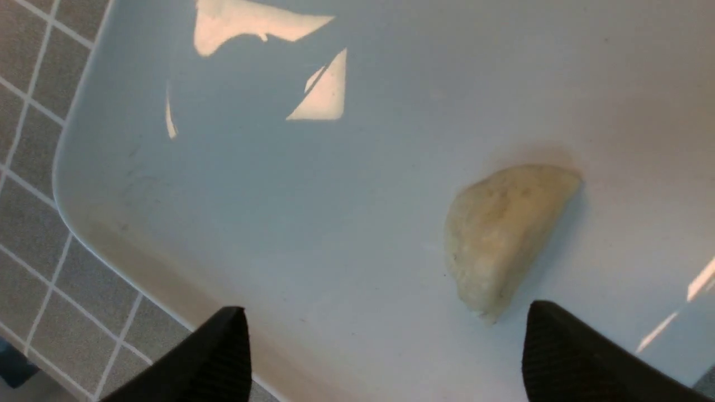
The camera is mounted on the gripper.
Tell me if the cream dumpling is wider than 20 millimeters. yes
Report the longest visible dimension of the cream dumpling. (in mm) 52
